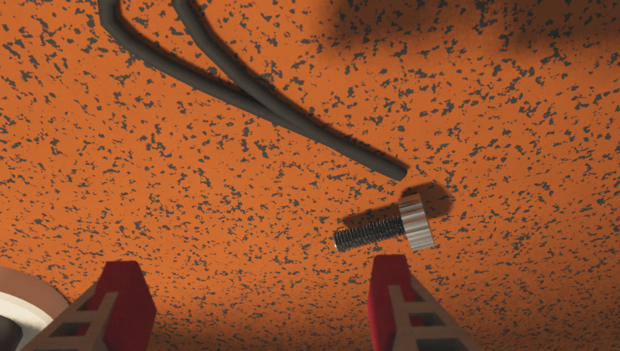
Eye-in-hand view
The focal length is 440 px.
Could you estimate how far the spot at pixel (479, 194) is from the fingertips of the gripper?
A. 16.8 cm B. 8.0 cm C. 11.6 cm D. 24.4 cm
A

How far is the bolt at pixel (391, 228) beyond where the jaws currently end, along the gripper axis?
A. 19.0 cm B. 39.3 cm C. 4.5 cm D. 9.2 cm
D

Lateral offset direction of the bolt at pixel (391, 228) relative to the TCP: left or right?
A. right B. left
A

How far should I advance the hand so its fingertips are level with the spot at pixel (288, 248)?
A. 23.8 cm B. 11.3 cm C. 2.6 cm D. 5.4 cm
B

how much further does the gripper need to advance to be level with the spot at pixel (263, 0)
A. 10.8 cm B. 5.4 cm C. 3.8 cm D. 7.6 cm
A

